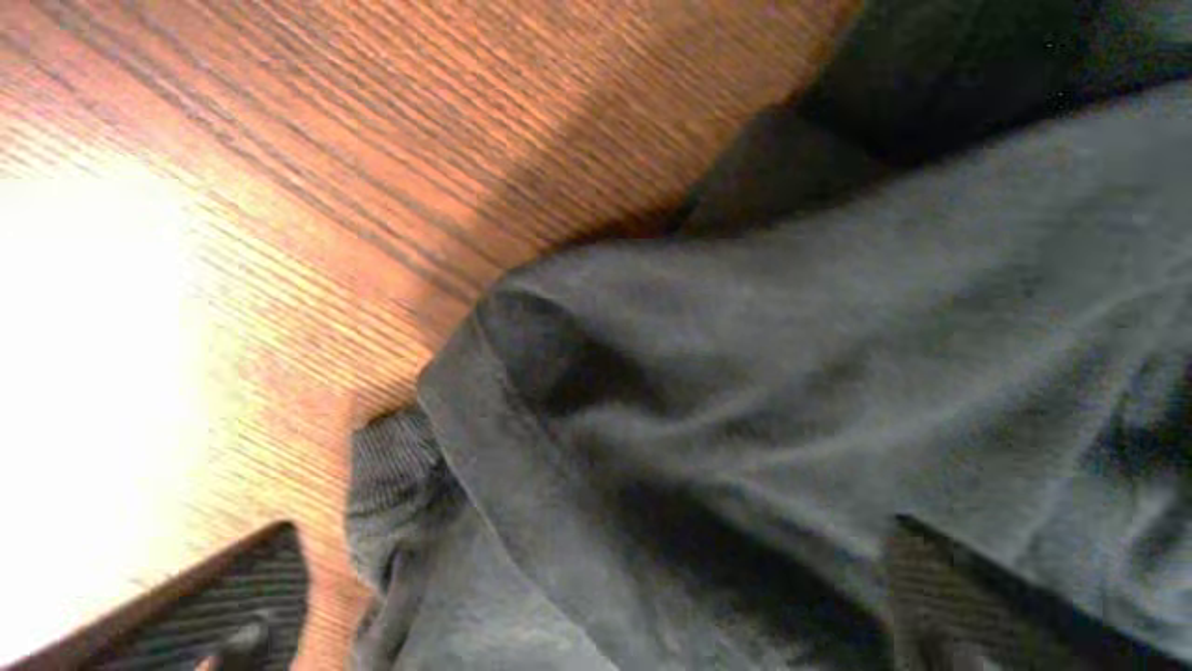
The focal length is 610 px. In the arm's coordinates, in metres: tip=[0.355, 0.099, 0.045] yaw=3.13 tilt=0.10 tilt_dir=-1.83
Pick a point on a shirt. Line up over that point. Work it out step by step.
Shirt: pixel (801, 375)
Spot straight below the gripper: (589, 406)
Gap right in the image ≈ 0.050 m
Gap up in the image ≈ 0.007 m
Image right, in the arm's axes = (cos(yaw), sin(yaw)) = (cos(3.13), sin(3.13)) = (-1.000, 0.012)
Image up, in the arm's axes = (-sin(yaw), cos(yaw)) = (-0.012, -1.000)
Move = gap right × image right + gap up × image up = 0.050 × (-1.000, 0.012) + 0.007 × (-0.012, -1.000) = (-0.050, -0.006) m
New position = tip + move = (0.355, 0.099) + (-0.050, -0.006) = (0.305, 0.093) m
Length of the move = √((-0.050)² + (-0.006)²) = 0.050 m
Lined up to begin with (within 0.02 m)? 0.050 ≥ 0.02, so no
